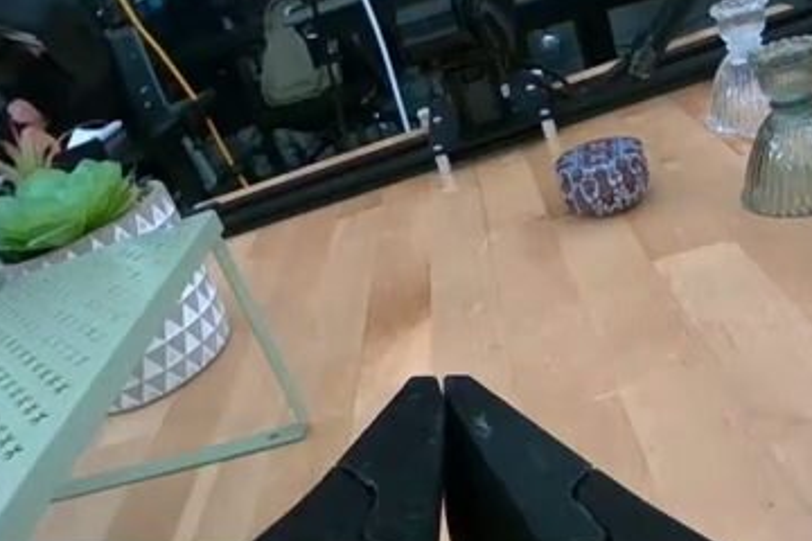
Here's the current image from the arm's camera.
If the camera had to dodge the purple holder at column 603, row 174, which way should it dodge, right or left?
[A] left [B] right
[A]
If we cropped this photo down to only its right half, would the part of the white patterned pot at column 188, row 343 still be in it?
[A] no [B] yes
[A]
